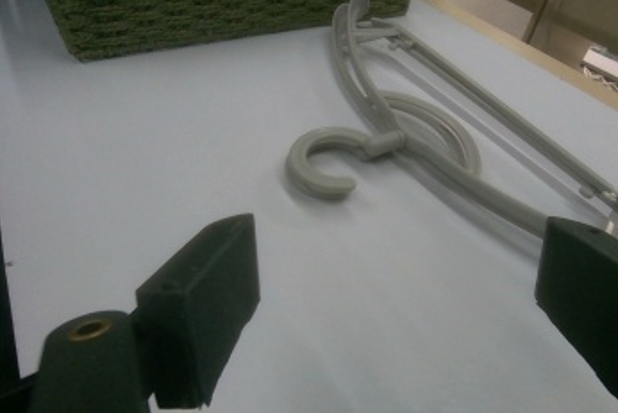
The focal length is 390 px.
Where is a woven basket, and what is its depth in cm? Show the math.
Pixel: (111, 25)
Edges: (58, 27), (302, 27)
Size in the image = 302 - 58 = 244 px
True size ≈ 22.0 cm
Depth = focal length × true size / size in the image = 390 × 22.0 / 244 = 35.2 cm
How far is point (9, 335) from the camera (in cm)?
17.3
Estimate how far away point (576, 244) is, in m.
0.09
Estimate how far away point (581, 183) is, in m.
0.28
